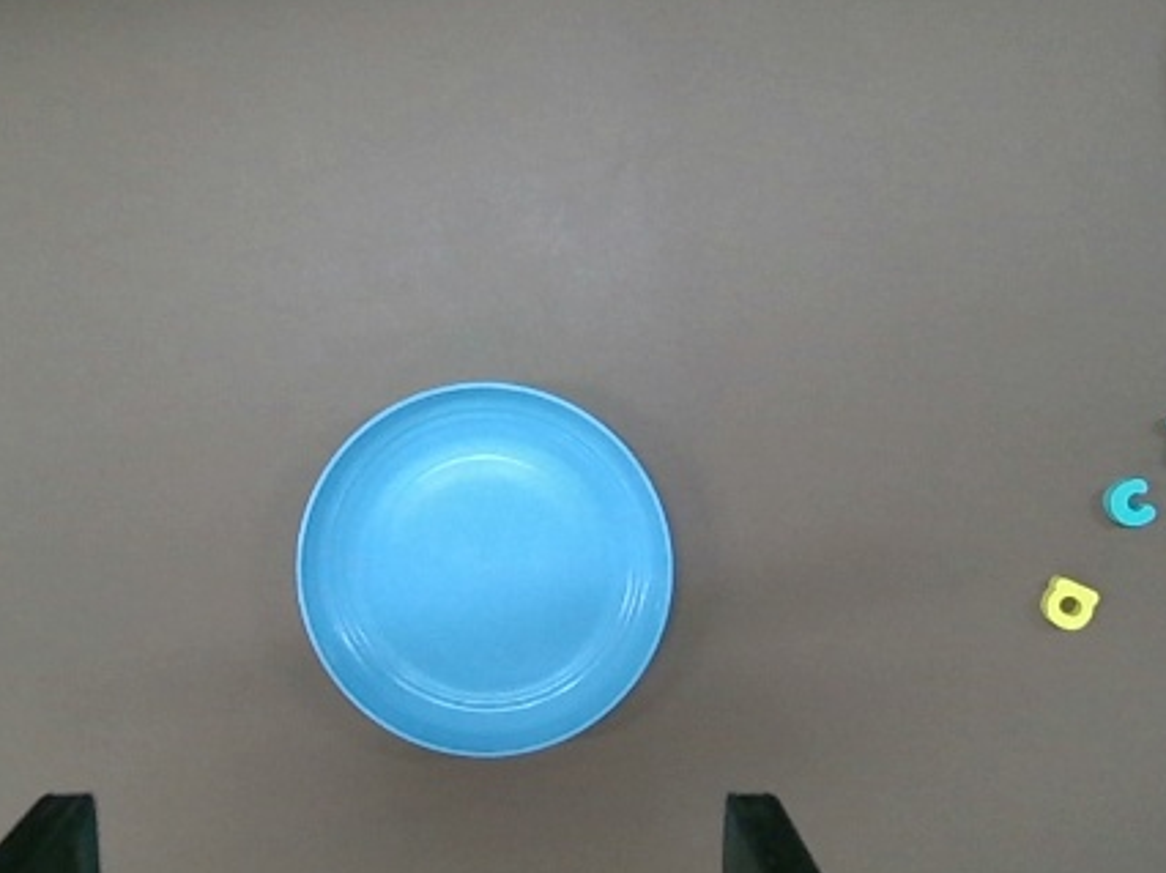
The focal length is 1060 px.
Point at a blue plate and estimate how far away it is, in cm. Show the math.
Position in the image: (483, 545)
Edge pixels: (296, 569), (671, 569)
Size in pixels = 671 - 296 = 375 px
Physical size ~ 19.8 cm
Depth = focal length * physical size / size in pixels = 1060 * 19.8 / 375 = 56.0 cm
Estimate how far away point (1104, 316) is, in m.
0.56
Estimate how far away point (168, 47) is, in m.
0.58
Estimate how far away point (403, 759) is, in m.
0.58
